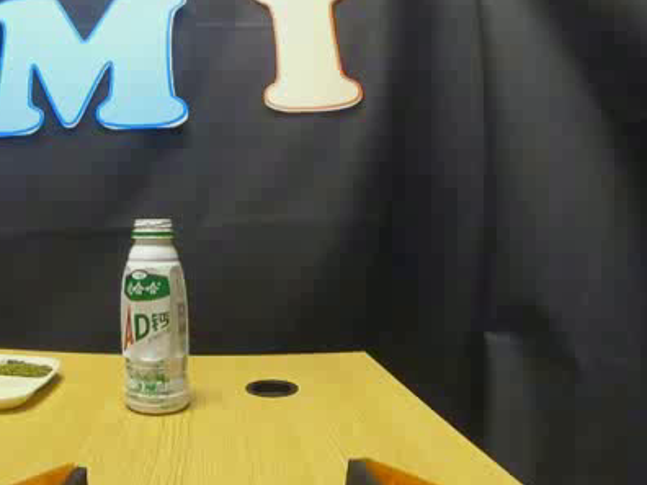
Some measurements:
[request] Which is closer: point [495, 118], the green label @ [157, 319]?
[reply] The green label @ [157, 319], it seems.
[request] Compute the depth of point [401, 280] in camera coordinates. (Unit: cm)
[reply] Roughly 85.3cm from the viewpoint.
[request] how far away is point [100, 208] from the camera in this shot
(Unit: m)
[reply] Estimated at 0.763m.
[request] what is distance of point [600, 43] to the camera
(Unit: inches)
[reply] 26.3in or so.
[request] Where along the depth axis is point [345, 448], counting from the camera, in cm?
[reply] Close to 37.6cm.
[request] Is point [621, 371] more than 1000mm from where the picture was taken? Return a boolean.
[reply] false
